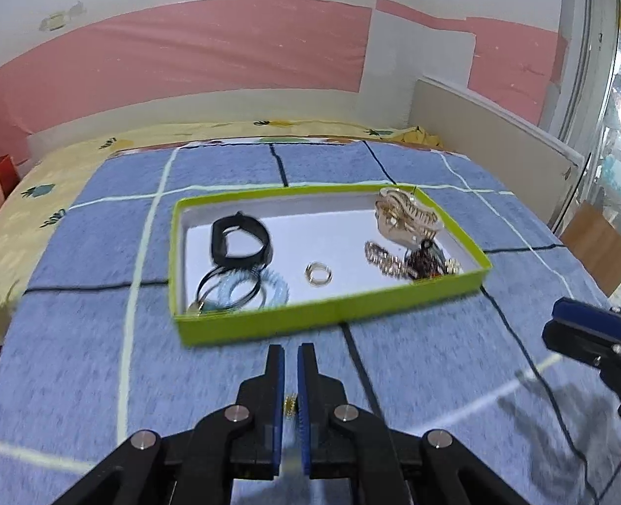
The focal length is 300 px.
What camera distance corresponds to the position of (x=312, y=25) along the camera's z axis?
1.086 meters

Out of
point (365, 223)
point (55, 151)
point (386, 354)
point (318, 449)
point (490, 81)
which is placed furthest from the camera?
point (55, 151)

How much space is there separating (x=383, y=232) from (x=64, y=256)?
1.122 ft

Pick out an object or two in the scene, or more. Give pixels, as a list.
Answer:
- yellow pineapple-print sheet (13,231)

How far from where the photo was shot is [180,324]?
173mm

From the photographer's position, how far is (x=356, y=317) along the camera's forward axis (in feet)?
0.735

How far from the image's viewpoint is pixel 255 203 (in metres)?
0.306

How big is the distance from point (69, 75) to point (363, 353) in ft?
5.306

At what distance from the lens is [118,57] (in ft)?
3.083

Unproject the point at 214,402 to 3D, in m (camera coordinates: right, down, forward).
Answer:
(-0.058, 0.092, 0.163)

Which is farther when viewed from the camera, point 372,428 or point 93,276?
point 93,276

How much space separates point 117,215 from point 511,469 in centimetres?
44.7

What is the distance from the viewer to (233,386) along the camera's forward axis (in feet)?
0.569

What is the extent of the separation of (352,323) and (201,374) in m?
0.116

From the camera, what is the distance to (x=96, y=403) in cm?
14.3

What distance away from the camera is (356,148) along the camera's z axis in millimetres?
478

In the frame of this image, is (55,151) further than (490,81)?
Yes

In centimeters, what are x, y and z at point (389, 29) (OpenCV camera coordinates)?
(39.6, -107.5, 113.5)
